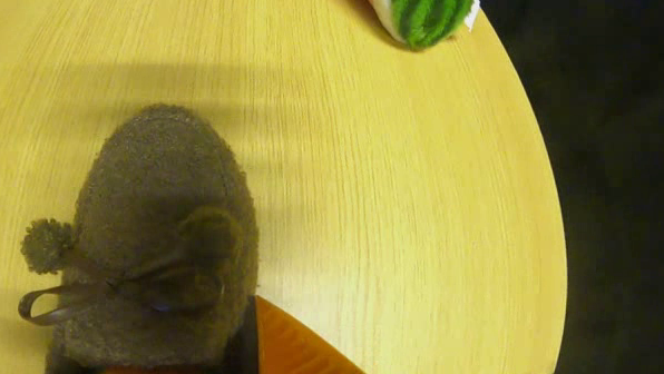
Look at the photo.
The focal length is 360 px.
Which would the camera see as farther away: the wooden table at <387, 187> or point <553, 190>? point <553, 190>
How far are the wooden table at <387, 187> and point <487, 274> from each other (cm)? 10.7cm
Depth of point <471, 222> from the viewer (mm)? 253mm
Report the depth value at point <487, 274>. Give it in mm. 243mm
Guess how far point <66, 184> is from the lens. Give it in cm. 17.2cm
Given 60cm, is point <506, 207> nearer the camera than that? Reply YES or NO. YES
